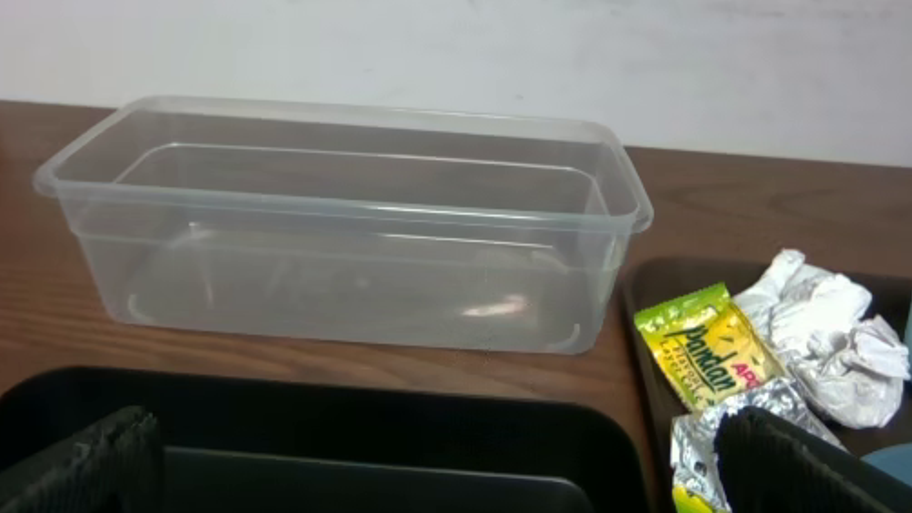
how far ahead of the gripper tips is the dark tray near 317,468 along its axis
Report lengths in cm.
Roughly 12.5 centimetres.
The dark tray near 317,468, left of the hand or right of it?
Left.
